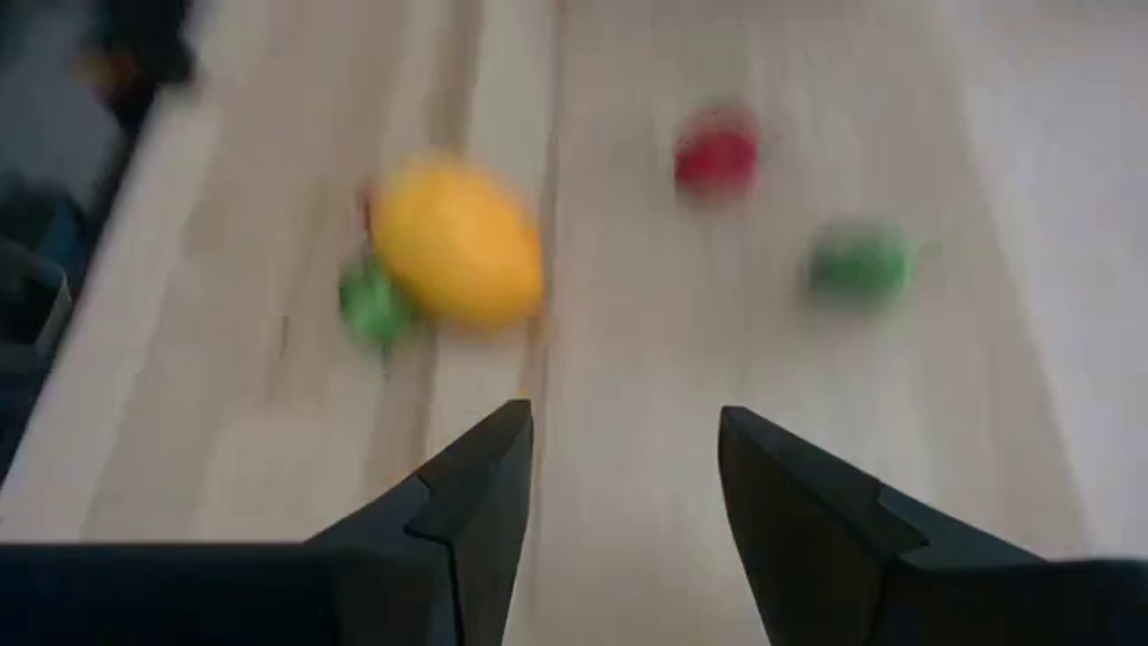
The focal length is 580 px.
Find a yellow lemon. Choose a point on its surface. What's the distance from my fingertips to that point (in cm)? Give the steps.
Where the fingertips would meet: at (633, 427), depth ~ 10.9 cm
Yellow lemon: at (452, 226), depth ~ 20.7 cm
Forward = object depth - fingertip depth = 20.7 - 10.9 = 9.8 cm
Right of the fingertips ~ -5.4 cm
Down from the fingertips ~ -5.4 cm
Distance = sqrt(forward**2 + right**2 + down**2) = sqrt(9.8**2 + (-5.4)**2 + (-5.4)**2) = 12.4 cm
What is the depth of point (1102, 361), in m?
0.21
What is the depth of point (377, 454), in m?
0.23
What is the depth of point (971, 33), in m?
0.28
